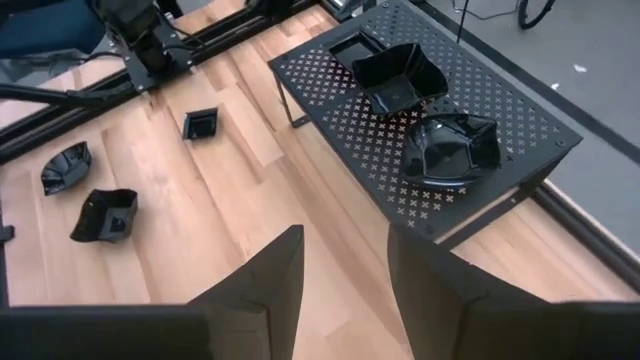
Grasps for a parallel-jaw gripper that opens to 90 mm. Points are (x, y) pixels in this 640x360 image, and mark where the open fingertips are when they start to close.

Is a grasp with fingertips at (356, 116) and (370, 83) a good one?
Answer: No

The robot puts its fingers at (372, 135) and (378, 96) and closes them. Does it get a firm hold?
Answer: Yes

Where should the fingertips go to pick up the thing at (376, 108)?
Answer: [[379, 140], [395, 105]]

